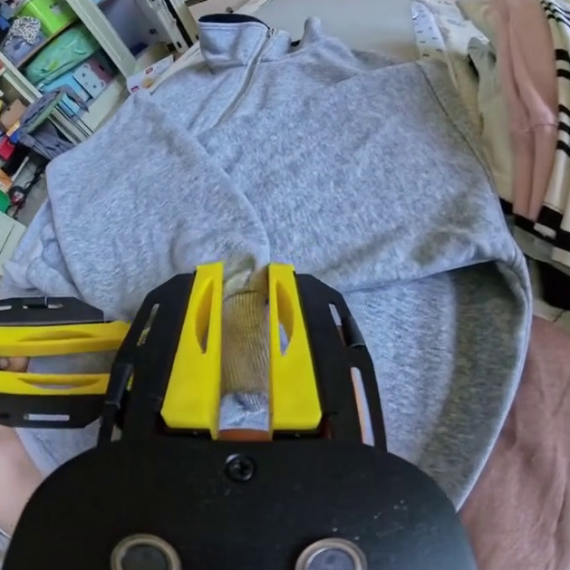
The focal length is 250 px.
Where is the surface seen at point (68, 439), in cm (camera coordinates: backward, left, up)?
(-24.2, 29.8, -23.0)

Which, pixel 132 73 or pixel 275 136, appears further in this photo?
pixel 132 73

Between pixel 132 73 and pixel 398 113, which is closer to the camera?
pixel 398 113

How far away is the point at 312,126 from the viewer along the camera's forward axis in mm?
344

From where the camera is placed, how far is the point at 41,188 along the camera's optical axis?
6.459ft

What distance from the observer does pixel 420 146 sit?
290 millimetres

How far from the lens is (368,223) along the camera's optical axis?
280 mm

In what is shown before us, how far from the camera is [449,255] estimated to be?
21.9 cm

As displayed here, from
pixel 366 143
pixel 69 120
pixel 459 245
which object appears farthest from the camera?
pixel 69 120

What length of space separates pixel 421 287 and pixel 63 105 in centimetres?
295.7

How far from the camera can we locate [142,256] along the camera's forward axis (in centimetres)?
32.2

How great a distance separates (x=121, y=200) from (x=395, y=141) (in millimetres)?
445

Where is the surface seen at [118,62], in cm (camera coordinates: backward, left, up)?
(-169.9, 170.4, 241.1)

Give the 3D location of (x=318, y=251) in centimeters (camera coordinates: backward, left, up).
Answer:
(-27.8, -3.7, 3.6)

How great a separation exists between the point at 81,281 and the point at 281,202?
1.093 feet

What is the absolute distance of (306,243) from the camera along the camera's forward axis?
0.932 feet

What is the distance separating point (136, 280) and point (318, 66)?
19.32 inches

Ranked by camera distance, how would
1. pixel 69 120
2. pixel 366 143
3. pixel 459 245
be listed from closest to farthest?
pixel 459 245 < pixel 366 143 < pixel 69 120

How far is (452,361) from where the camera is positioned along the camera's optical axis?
22.5cm

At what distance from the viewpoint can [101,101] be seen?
1.99m

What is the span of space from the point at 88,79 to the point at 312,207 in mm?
3570

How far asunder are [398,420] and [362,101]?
42.8 cm
